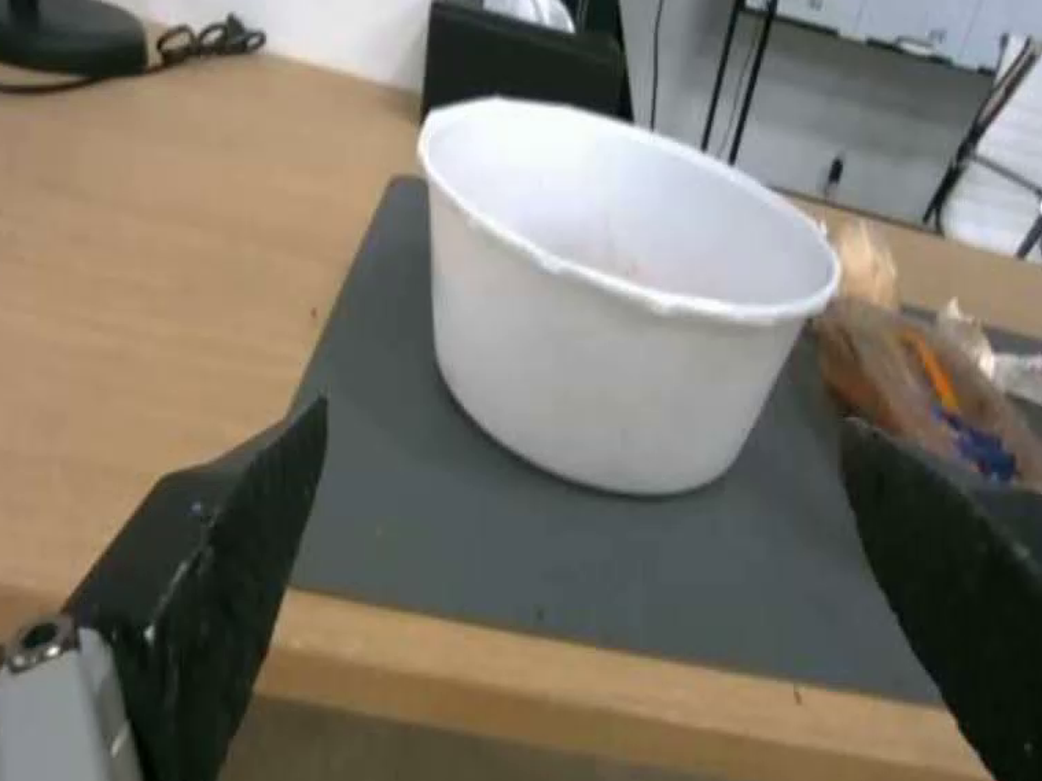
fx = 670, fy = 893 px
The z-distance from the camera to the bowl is 10.8 inches.
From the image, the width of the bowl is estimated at 7.1 inches.
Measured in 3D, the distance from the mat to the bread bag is 10.5 inches.
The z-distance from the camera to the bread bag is 17.4 inches.
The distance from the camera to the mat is 12.2 inches.
